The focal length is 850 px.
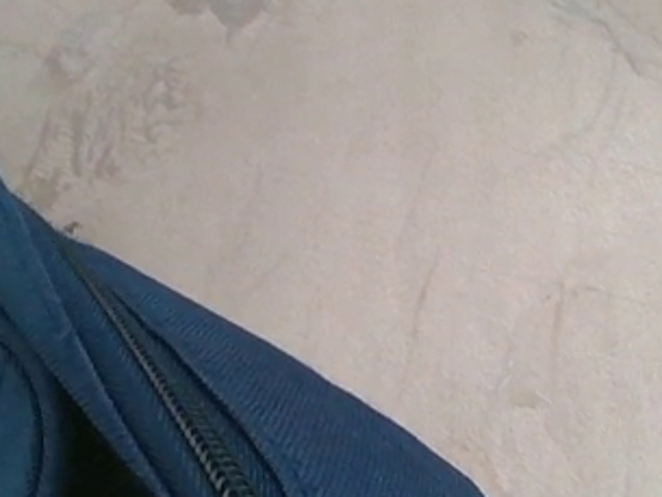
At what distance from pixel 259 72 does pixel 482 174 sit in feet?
0.37

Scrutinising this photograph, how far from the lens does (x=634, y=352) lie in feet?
0.87

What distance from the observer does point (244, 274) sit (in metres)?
0.30

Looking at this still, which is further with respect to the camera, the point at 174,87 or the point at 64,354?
the point at 174,87

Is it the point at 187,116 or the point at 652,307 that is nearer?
the point at 652,307

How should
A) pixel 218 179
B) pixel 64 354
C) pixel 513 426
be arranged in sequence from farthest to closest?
1. pixel 218 179
2. pixel 513 426
3. pixel 64 354

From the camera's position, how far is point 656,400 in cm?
25.3

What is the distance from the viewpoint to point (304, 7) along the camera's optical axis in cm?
40.1

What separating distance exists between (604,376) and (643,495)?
0.04m

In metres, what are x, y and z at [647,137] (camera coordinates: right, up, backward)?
(0.117, 0.040, -0.324)

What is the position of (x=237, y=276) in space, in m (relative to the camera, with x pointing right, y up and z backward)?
(-0.033, -0.010, -0.300)

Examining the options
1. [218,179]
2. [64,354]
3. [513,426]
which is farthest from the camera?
[218,179]

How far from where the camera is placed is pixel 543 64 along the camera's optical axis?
0.36 metres

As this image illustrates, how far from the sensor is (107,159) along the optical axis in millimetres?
347

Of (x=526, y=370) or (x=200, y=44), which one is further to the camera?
(x=200, y=44)

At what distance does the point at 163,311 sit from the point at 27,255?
2.2 centimetres

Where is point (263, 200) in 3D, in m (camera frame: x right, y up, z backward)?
(-0.026, 0.018, -0.323)

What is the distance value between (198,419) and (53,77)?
0.33m

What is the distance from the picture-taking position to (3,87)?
1.269 ft

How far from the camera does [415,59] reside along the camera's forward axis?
368 mm

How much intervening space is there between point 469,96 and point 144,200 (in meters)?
0.14

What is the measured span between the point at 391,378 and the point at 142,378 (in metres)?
0.17

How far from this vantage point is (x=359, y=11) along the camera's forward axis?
15.54 inches
